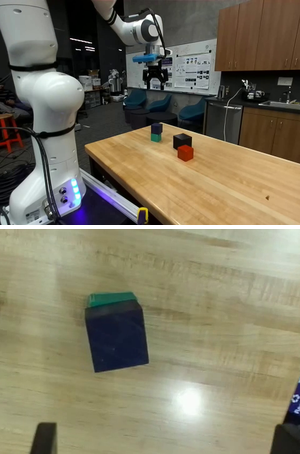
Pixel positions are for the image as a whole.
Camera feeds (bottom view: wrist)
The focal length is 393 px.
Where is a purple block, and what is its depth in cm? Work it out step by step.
Position in the image: (118, 338)
Edges: (89, 340), (145, 331)
Apparent size = √((145 - 89)² + (340 - 331)²) = 57 px
Real size ≈ 4.8 cm
Distance = focal length · real size / apparent size = 393 · 4.8 / 57 = 33.1 cm
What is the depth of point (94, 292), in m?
0.416
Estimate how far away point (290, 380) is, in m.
0.458
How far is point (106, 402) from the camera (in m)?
0.464
